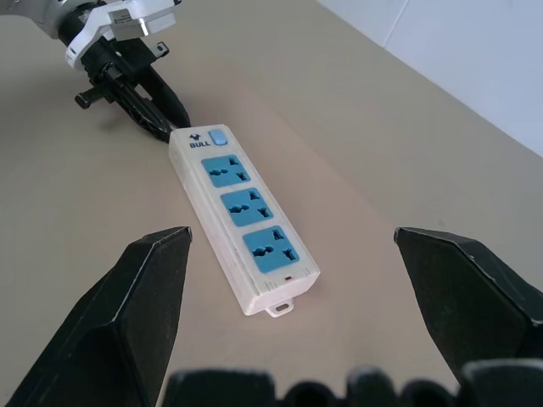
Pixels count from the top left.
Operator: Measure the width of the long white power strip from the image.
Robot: 6.3 cm
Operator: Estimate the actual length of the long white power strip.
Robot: 18.1 cm
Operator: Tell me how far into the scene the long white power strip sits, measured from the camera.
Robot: 24.1 cm
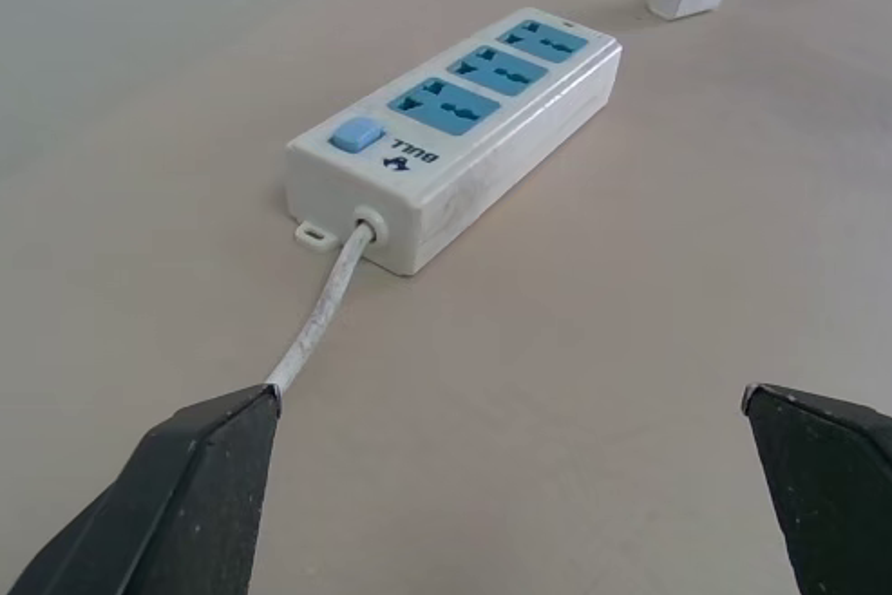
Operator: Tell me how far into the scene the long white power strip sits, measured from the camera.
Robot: 24.6 cm
